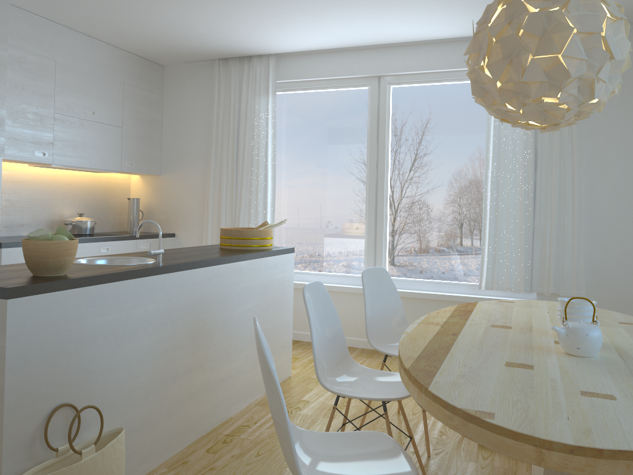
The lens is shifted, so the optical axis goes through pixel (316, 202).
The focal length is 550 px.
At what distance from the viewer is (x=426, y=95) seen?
4.85 meters

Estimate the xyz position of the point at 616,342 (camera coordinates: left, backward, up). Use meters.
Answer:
(-1.22, -2.22, -0.57)

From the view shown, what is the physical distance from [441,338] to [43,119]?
3631mm

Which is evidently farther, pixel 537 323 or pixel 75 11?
pixel 75 11

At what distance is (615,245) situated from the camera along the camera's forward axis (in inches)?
166

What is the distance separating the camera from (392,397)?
7.30ft

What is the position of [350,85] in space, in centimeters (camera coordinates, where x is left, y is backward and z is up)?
(-32, -509, 110)

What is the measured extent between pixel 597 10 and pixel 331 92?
10.8 ft

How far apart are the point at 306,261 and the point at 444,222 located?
136cm

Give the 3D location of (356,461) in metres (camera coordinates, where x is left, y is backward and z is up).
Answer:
(-0.13, -1.72, -0.81)

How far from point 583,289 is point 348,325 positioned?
1.97m

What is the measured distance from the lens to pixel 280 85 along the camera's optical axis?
5336 mm

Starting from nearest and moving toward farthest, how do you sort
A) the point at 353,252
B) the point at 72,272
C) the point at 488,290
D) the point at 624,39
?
1. the point at 624,39
2. the point at 72,272
3. the point at 488,290
4. the point at 353,252

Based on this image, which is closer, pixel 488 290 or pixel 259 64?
pixel 488 290

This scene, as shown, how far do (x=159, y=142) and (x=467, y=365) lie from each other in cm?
459

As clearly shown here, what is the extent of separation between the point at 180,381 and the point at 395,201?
2744 mm

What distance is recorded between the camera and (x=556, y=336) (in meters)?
2.31

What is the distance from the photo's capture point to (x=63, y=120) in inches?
179

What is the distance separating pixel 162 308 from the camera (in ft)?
8.56

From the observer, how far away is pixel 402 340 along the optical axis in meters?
2.17

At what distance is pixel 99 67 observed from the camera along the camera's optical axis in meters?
4.91

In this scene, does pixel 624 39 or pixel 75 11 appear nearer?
pixel 624 39

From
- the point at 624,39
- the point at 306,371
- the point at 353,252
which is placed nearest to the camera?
the point at 624,39
